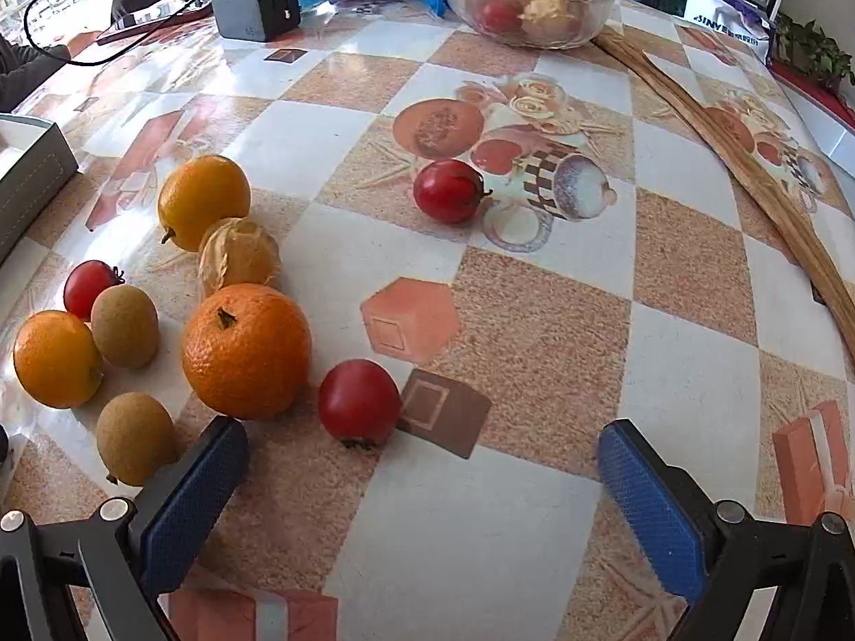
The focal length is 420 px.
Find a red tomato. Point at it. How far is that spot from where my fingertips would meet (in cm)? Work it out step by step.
Where the fingertips would meet: at (424, 414), depth ≈ 12.9 cm
Red tomato: at (359, 399), depth ≈ 10.1 cm
Ahead = object depth − fingertip depth = 10.1 − 12.9 = -2.8 cm
Right of the fingertips ≈ -1.6 cm
Down from the fingertips ≈ -1.2 cm
Distance = √(ahead² + right² + down²) = √((-2.8)² + (-1.6)² + (-1.2)²) = 3.4 cm
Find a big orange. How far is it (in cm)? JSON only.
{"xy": [246, 351], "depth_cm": 9.6}
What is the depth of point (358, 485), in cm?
10.6
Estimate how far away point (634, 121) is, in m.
0.20
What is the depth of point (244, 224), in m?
0.12
